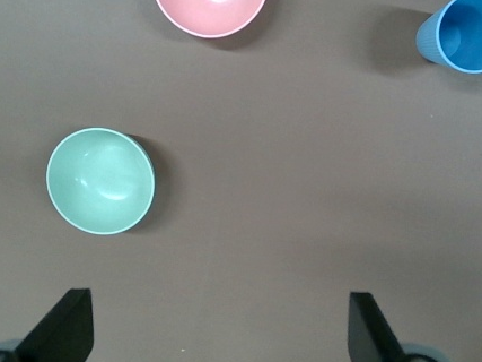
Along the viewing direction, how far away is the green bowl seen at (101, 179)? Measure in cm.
The camera is 58.6cm from the green bowl seen at (101, 179).

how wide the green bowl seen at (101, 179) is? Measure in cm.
Roughly 13.2cm.

